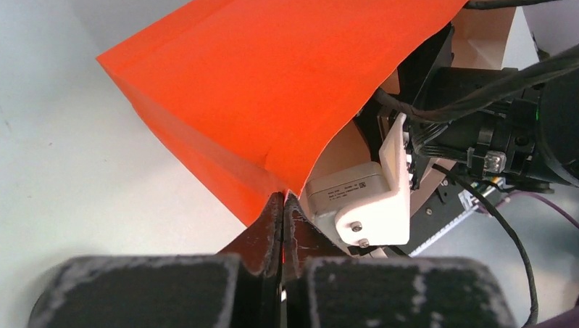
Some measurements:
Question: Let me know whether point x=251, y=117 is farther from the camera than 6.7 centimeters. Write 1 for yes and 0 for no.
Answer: 1

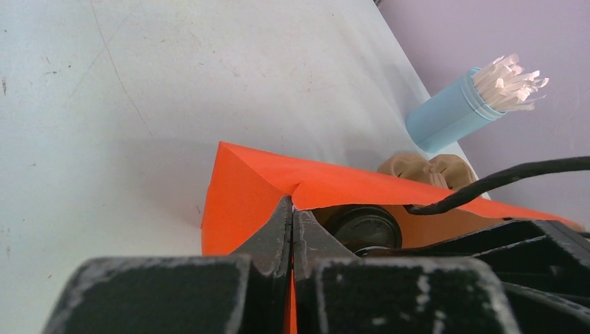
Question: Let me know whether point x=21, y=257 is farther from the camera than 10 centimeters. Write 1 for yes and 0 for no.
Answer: 1

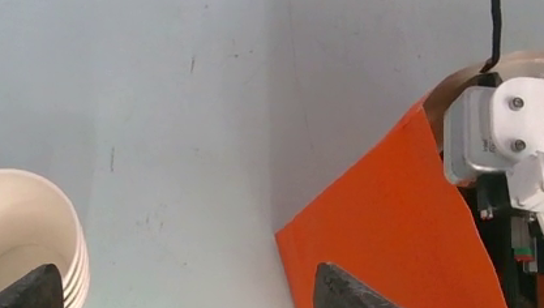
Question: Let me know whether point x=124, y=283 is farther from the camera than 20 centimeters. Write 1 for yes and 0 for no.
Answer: 1

